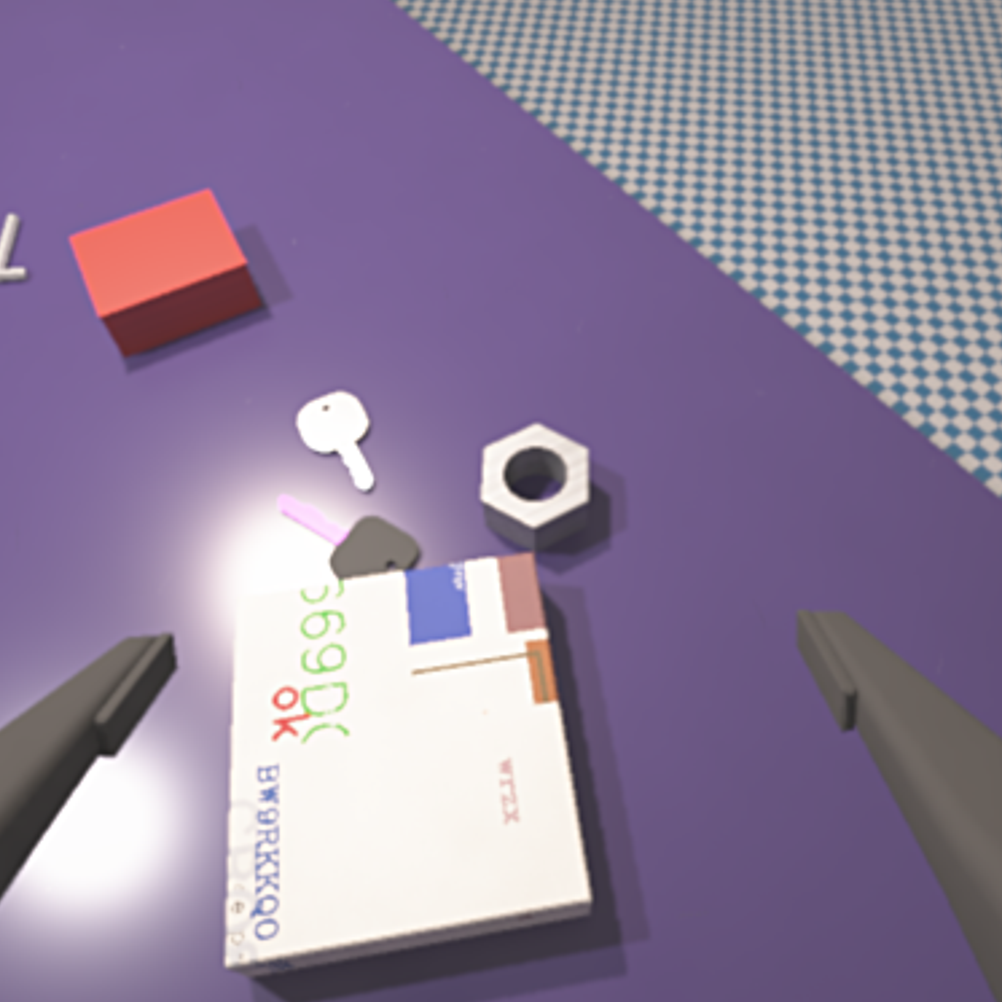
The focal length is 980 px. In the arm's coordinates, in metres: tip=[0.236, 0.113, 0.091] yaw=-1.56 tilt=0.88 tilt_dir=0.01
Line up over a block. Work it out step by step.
Block: at (165, 272)
Going straight down, the gripper lands at: (523, 858)
Error right in the picture ≈ -0.148 m
Error up in the picture ≈ 0.233 m
Picture right, in the arm's axes = (cos(yaw), sin(yaw)) = (cos(-1.56), sin(-1.56)) = (0.011, -1.000)
Picture up, in the arm's axes = (-sin(yaw), cos(yaw)) = (1.000, 0.011)
Move = error right × picture right + error up × picture up = -0.148 × (0.011, -1.000) + 0.233 × (1.000, 0.011) = (0.231, 0.151) m
New position = tip + move = (0.236, 0.113) + (0.231, 0.151) = (0.467, 0.264) m
Distance to move = √(0.231² + 0.151²) = 0.276 m
Lined up already (within 0.02 m)? 0.276 ≥ 0.02, so no
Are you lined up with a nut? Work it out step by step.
Nut: at (535, 460)
Going straight down, the gripper lands at: (523, 858)
Error right in the picture ≈ 0.007 m
Error up in the picture ≈ 0.145 m
Picture right, in the arm's axes = (cos(yaw), sin(yaw)) = (cos(-1.56), sin(-1.56)) = (0.011, -1.000)
Picture up, in the arm's axes = (-sin(yaw), cos(yaw)) = (1.000, 0.011)
Move = error right × picture right + error up × picture up = 0.007 × (0.011, -1.000) + 0.145 × (1.000, 0.011) = (0.145, -0.005) m
New position = tip + move = (0.236, 0.113) + (0.145, -0.005) = (0.381, 0.108) m
Distance to move = √(0.145² + (-0.005)²) = 0.145 m
Lined up (within 0.02 m)? 0.145 ≥ 0.02, so no
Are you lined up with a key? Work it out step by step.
Key: at (358, 543)
Going straight down, the gripper lands at: (523, 858)
Error right in the picture ≈ -0.061 m
Error up in the picture ≈ 0.115 m
Picture right, in the arm's axes = (cos(yaw), sin(yaw)) = (cos(-1.56), sin(-1.56)) = (0.011, -1.000)
Picture up, in the arm's axes = (-sin(yaw), cos(yaw)) = (1.000, 0.011)
Move = error right × picture right + error up × picture up = -0.061 × (0.011, -1.000) + 0.115 × (1.000, 0.011) = (0.114, 0.062) m
New position = tip + move = (0.236, 0.113) + (0.114, 0.062) = (0.350, 0.175) m
Distance to move = √(0.114² + 0.062²) = 0.130 m
Lined up (within 0.02 m)? 0.130 ≥ 0.02, so no
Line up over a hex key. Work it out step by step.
Hex key: at (4, 251)
Going straight down, the gripper lands at: (523, 858)
Error right in the picture ≈ -0.238 m
Error up in the picture ≈ 0.272 m
Picture right, in the arm's axes = (cos(yaw), sin(yaw)) = (cos(-1.56), sin(-1.56)) = (0.011, -1.000)
Picture up, in the arm's axes = (-sin(yaw), cos(yaw)) = (1.000, 0.011)
Move = error right × picture right + error up × picture up = -0.238 × (0.011, -1.000) + 0.272 × (1.000, 0.011) = (0.269, 0.241) m
New position = tip + move = (0.236, 0.113) + (0.269, 0.241) = (0.505, 0.354) m
Distance to move = √(0.269² + 0.241²) = 0.361 m
Lined up already (within 0.02 m)? 0.361 ≥ 0.02, so no
